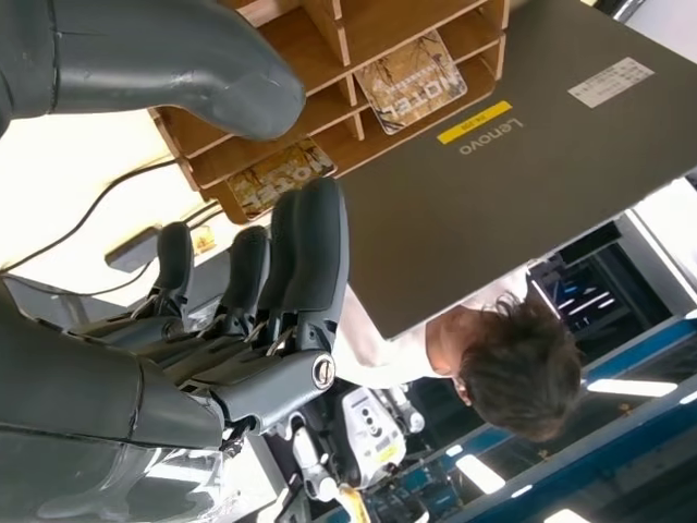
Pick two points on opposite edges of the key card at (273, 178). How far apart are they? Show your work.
Physical span ≈ 5.4 cm
Edges: (237, 201), (321, 150)
Span in pixels = sqrt((321 - 237)^2 + (201 - 150)^2) = 98 px
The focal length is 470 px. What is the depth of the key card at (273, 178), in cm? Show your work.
Depth = focal length * physical span / span in pixels = 470 * 5.4 / 98 = 25.9 cm
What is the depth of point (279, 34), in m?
0.264
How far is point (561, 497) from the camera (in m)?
3.679
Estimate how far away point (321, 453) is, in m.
2.003
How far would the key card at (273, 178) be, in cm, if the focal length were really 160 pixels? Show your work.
Depth = focal length * physical span / span in pixels = 160 * 5.4 / 98 = 8.8 cm
